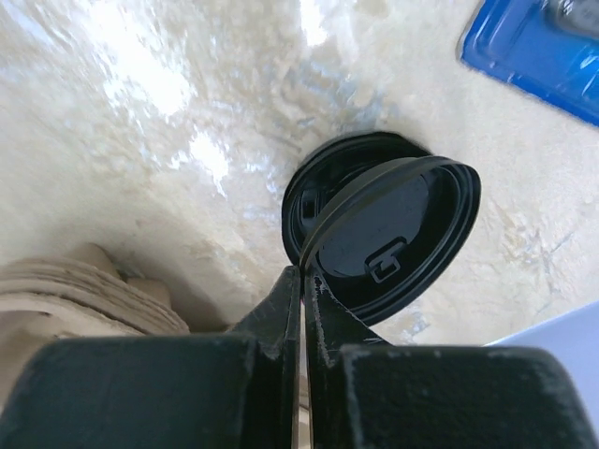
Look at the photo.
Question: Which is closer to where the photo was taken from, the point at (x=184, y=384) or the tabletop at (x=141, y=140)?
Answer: The point at (x=184, y=384)

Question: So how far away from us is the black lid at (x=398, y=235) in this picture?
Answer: 0.180 meters

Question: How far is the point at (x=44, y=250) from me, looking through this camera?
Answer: 0.217 meters

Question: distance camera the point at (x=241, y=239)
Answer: 0.225 meters

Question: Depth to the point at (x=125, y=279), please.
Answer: 0.225 meters

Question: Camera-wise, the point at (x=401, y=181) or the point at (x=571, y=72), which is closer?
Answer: The point at (x=401, y=181)

